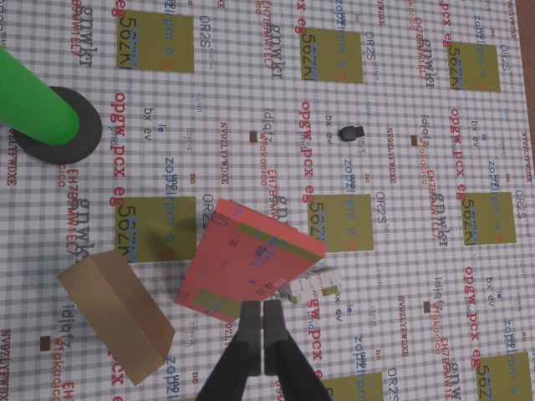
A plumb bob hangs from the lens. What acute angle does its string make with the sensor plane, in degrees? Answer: Approx. 78 deg.
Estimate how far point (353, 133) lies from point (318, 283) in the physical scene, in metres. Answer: Approx. 0.213 m.
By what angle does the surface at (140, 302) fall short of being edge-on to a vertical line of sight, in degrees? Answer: Approx. 0 deg.
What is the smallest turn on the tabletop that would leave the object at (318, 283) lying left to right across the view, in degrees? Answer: Approx. 12 deg.
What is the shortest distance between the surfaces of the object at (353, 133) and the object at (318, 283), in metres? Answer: Approx. 0.176 m.
